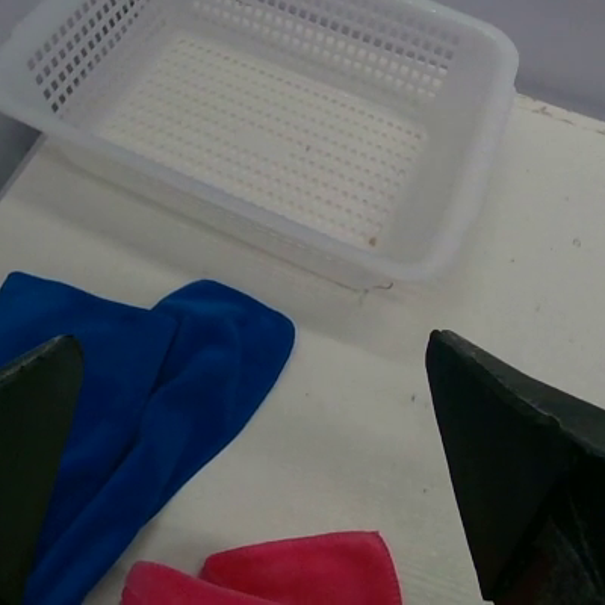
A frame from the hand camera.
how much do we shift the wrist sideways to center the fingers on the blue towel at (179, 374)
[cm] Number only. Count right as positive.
-6.3
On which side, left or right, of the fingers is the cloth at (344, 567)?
right
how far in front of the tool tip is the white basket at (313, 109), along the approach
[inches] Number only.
15.2
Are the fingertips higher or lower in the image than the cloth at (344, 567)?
Higher.
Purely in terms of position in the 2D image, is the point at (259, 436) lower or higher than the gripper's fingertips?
Lower.
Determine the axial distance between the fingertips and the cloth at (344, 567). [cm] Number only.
1.3
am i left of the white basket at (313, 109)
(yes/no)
Yes.
